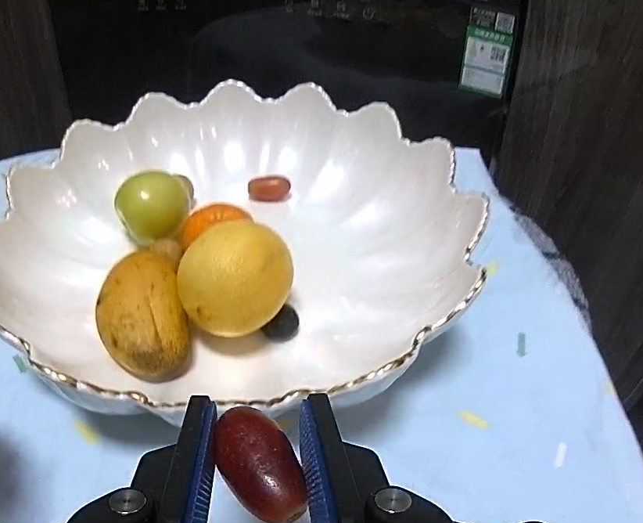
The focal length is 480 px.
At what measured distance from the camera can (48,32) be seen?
54.8cm

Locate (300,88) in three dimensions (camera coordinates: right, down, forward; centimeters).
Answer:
(-1.3, -13.1, 35.2)

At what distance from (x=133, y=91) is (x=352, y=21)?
313 millimetres

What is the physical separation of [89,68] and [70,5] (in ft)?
0.317

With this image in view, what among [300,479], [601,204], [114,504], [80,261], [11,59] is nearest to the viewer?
[114,504]

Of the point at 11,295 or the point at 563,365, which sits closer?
the point at 11,295

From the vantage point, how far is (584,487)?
0.623 ft

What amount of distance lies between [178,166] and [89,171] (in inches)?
2.63

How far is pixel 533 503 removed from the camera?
0.187m

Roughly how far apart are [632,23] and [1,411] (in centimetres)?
56.2

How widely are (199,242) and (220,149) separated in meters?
0.150

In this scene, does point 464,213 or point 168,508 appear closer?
point 168,508

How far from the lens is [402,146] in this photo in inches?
12.44

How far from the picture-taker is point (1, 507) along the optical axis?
16.7 cm

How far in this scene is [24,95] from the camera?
58.2cm

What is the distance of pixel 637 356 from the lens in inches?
21.76

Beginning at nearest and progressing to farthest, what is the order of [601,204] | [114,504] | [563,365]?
[114,504], [563,365], [601,204]

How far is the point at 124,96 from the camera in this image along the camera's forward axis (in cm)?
58.9

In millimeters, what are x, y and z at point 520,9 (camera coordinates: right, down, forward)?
(190, -231, 375)

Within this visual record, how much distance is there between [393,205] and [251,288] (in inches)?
5.25

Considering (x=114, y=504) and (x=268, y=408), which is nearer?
(x=114, y=504)

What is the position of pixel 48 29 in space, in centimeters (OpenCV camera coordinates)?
(-37.2, -33.7, 54.5)

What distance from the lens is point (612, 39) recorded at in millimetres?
354
